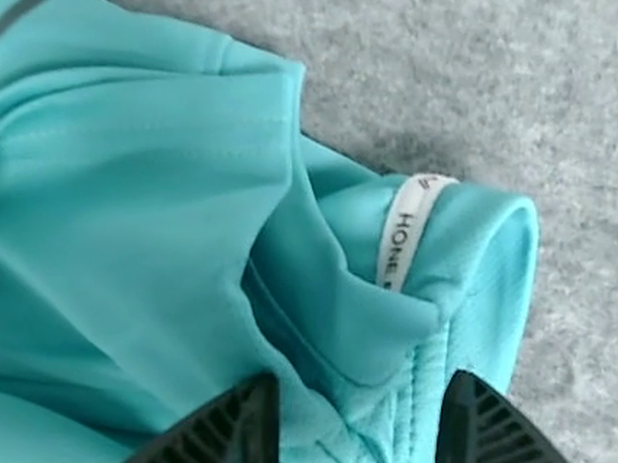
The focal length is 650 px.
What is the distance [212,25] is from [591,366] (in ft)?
0.438

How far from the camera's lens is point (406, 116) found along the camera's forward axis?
17.5cm

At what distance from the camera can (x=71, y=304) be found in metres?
0.144

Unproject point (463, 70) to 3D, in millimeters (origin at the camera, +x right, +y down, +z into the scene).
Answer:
(42, -43, 177)

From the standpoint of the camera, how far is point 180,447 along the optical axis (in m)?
0.101

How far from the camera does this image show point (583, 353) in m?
0.162

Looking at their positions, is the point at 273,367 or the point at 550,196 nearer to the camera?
the point at 273,367

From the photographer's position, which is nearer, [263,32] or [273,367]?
[273,367]

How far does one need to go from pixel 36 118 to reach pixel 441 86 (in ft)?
0.326

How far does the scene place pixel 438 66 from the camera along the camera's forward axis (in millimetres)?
177

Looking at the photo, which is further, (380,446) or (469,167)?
(469,167)

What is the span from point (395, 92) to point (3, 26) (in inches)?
3.79

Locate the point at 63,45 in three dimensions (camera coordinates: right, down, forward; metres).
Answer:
(-0.056, -0.042, 0.159)

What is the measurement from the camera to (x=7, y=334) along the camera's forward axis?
5.91 inches

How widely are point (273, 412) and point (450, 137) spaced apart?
0.300 ft

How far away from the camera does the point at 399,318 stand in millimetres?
127

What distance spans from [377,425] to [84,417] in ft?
0.216

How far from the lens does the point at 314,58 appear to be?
0.178m

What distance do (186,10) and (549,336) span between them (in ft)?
0.420

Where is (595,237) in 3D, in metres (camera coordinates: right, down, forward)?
(0.075, 0.001, 0.168)

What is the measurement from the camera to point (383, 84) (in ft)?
0.579
